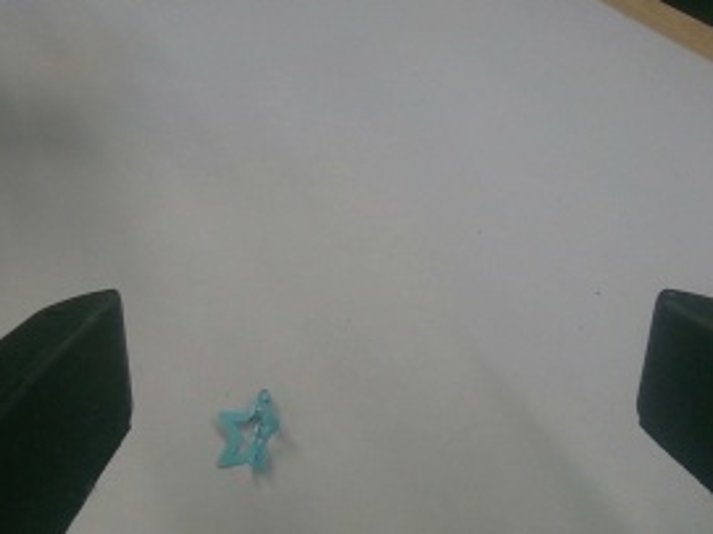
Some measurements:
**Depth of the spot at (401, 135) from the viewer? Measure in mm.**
344 mm.

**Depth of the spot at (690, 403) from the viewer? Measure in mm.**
85 mm.

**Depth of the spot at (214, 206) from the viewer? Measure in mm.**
286 mm.

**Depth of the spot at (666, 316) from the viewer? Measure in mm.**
89 mm.

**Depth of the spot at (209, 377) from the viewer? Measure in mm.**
220 mm.

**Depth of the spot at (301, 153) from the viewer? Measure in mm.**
322 mm.

